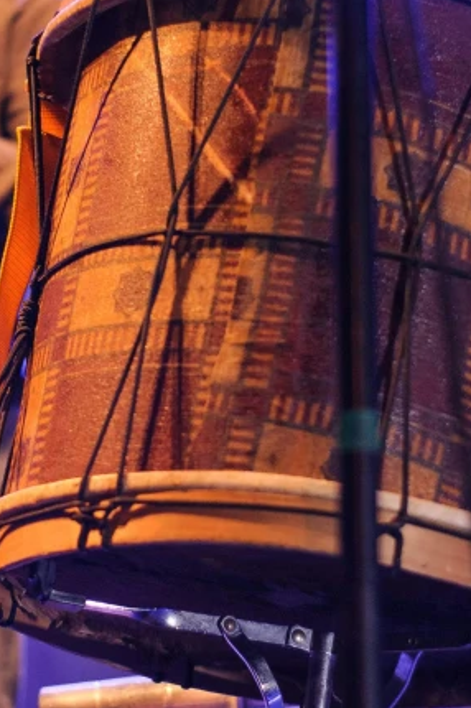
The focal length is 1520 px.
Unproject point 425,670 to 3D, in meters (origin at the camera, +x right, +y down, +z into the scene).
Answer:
(0.26, 0.43, 2.08)

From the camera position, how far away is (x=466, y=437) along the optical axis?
157 cm

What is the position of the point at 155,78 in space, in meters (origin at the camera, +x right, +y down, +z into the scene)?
(-0.09, -0.31, 1.72)

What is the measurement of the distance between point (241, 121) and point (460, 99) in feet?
0.80

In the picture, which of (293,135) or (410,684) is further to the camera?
(410,684)

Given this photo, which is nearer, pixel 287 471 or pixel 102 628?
pixel 287 471

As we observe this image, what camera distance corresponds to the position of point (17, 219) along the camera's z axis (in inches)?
77.7

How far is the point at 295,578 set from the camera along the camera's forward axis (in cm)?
164

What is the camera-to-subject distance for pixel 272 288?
61.6 inches

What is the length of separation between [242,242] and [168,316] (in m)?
0.11

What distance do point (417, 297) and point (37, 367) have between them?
0.46 meters

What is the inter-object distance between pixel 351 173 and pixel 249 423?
0.41 metres

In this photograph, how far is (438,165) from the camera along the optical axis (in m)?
1.63

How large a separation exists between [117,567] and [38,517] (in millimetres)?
119

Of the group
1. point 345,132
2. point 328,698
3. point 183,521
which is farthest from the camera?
point 328,698

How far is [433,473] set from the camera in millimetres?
1539

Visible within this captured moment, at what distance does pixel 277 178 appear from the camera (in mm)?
1607

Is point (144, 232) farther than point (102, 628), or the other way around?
point (102, 628)

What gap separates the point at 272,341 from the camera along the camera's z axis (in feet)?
5.08

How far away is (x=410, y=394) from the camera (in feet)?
5.11

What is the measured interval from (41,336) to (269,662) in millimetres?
610

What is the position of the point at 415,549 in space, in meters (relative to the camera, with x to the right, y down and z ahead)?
(0.18, 0.19, 1.48)

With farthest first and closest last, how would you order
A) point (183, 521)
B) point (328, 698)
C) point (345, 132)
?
1. point (328, 698)
2. point (183, 521)
3. point (345, 132)
